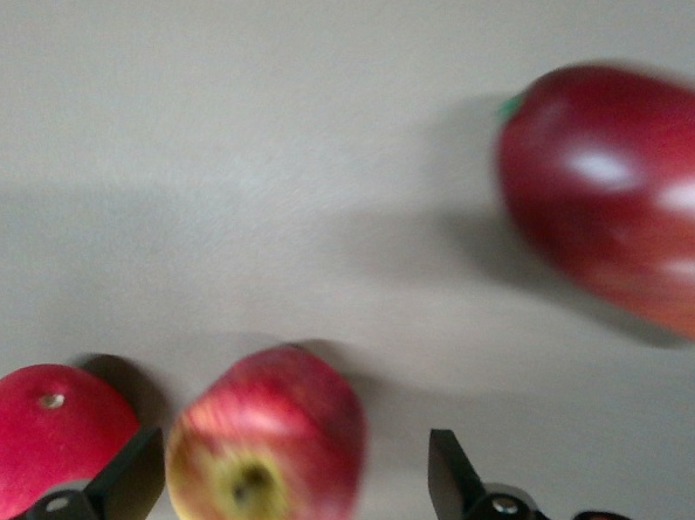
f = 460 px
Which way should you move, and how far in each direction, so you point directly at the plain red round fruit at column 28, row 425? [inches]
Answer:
Left: 3.8 inches, up: 0.4 inches.
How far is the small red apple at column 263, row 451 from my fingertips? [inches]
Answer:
Approx. 1.1 inches.
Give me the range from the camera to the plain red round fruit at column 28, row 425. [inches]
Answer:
Approx. 6.4 inches.
